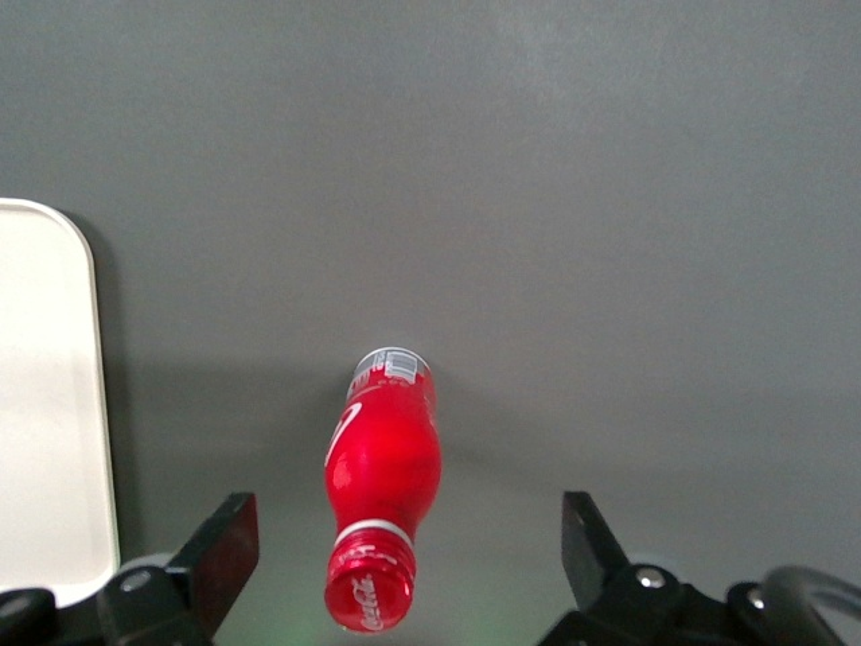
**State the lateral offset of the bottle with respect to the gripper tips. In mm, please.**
Left 10 mm.

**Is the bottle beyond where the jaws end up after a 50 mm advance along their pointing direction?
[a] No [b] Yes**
a

